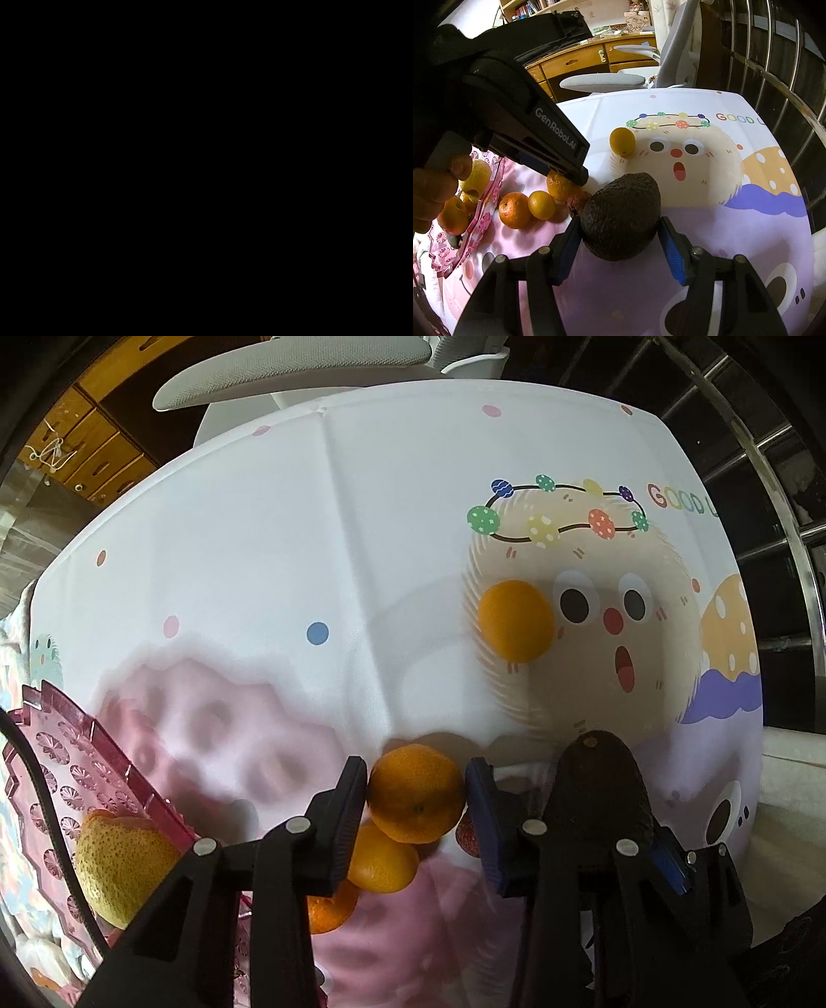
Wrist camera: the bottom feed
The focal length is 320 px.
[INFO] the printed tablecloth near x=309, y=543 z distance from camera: 14cm
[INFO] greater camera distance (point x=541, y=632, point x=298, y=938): point x=541, y=632
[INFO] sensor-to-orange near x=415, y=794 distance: 11cm
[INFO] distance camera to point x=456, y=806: 12cm
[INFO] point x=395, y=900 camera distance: 14cm
